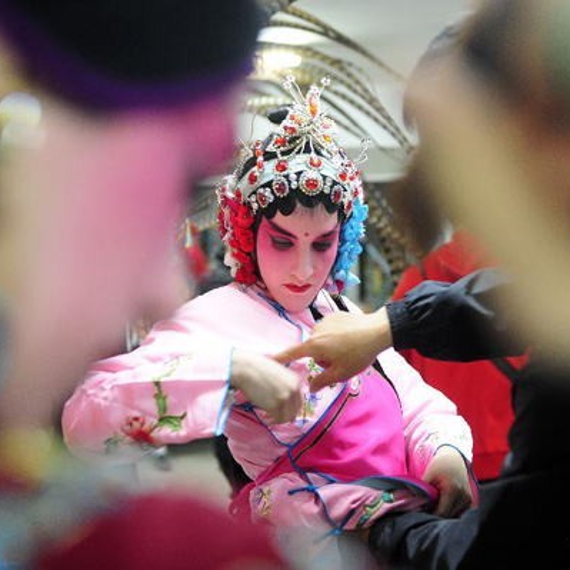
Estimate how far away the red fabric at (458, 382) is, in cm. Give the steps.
Opposite edges: (406, 268), (496, 478)
Real size ~ 27.1 cm
Size in the image = sqrt((496 - 406)**2 + (478 - 268)**2) = 228 px
Focal length ~ 800 px
Depth = focal length * real size / size in the image = 800 * 27.1 / 228 = 95.1 cm
